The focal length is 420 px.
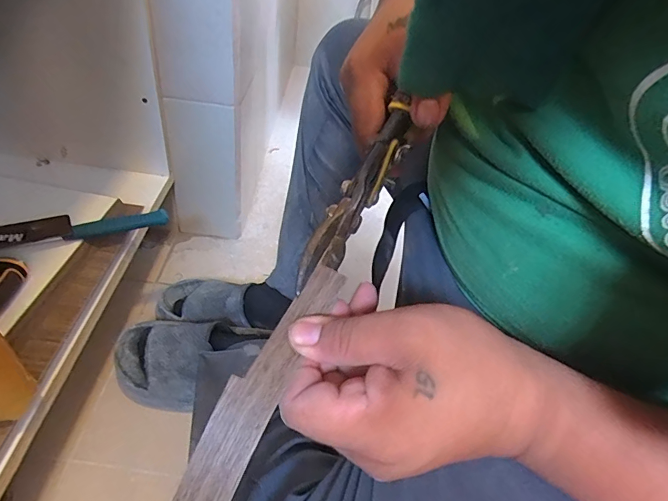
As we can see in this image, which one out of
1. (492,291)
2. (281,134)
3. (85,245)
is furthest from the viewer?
(281,134)

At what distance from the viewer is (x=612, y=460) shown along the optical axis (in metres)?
0.178

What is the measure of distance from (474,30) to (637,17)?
0.064 m

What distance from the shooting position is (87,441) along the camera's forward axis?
51.2cm

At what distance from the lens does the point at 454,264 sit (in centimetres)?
31.2

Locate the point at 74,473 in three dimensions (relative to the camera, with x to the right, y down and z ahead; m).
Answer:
(-0.318, 0.273, 0.487)

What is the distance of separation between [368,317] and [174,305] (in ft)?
1.680

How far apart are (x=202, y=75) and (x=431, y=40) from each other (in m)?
0.499

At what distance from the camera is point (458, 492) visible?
0.212 m

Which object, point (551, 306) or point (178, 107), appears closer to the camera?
point (551, 306)

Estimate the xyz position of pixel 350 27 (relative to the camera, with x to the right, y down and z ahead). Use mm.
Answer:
(20, -308, 583)

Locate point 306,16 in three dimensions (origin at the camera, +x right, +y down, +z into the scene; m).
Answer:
(-0.088, -0.729, 1.301)

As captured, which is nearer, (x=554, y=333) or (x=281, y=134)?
(x=554, y=333)

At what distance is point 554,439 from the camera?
0.605 ft

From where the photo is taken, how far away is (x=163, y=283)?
0.710m

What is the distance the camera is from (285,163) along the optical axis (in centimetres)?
102.6

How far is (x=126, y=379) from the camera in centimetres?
53.3

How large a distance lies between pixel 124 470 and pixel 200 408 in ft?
0.605

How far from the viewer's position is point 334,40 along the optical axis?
1.927 ft

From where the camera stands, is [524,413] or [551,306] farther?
[551,306]

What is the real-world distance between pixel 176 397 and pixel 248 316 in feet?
0.463

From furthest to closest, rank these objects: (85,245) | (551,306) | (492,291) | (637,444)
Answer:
(85,245) > (492,291) > (551,306) > (637,444)

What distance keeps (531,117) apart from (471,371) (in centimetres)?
14.2
